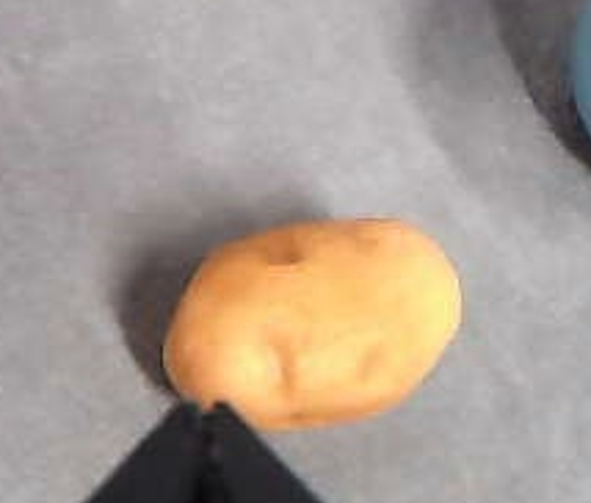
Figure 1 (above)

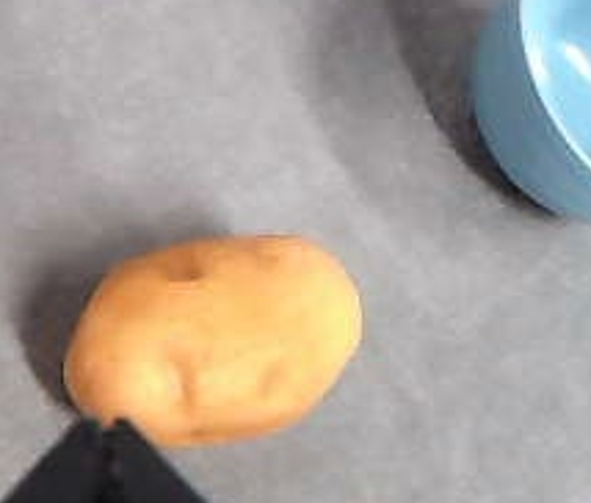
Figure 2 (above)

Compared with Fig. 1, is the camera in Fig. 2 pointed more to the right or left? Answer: right
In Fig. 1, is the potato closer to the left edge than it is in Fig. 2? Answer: no
